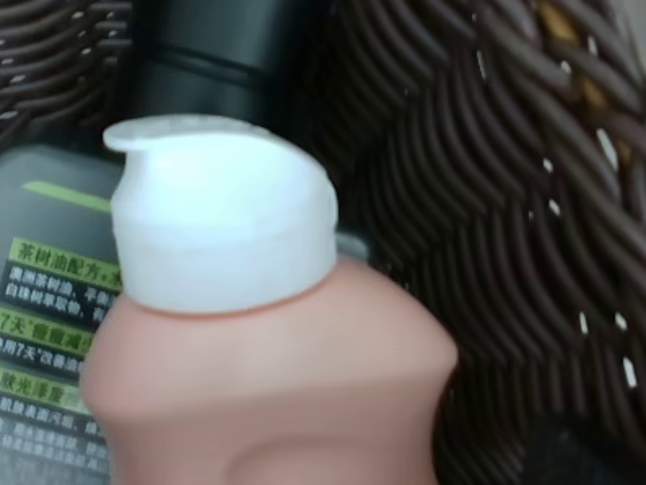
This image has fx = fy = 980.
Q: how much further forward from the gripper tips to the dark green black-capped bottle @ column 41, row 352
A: 19 millimetres.
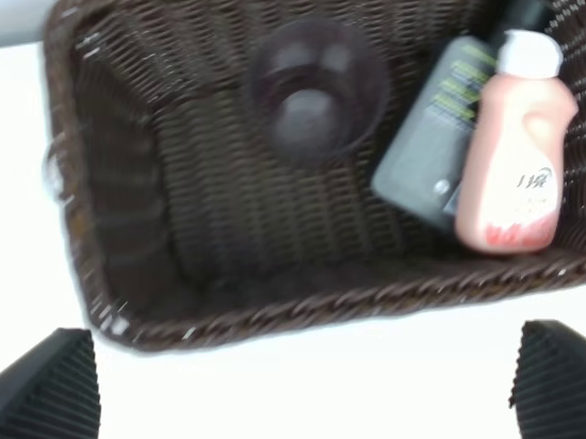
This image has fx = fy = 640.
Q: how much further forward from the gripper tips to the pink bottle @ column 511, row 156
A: 197 millimetres.
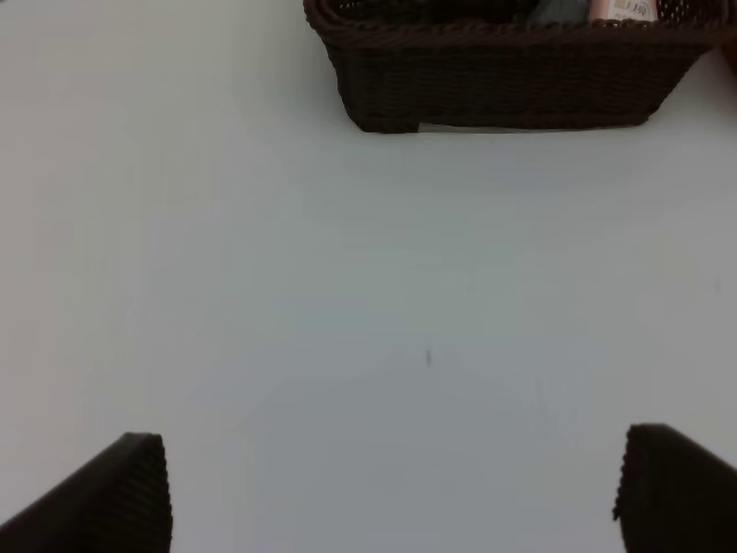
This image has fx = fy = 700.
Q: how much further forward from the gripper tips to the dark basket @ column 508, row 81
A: 398 millimetres.
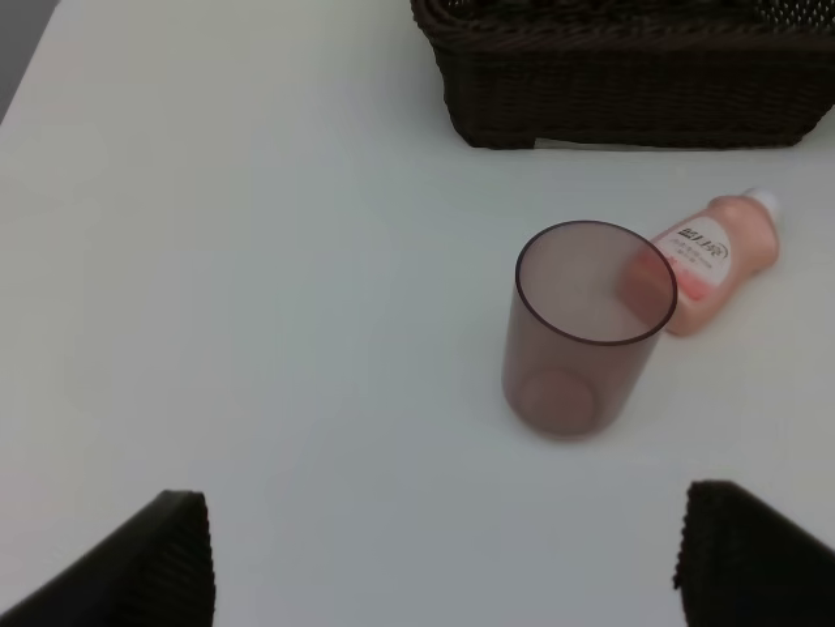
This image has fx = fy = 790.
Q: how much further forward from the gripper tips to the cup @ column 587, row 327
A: 249 millimetres.
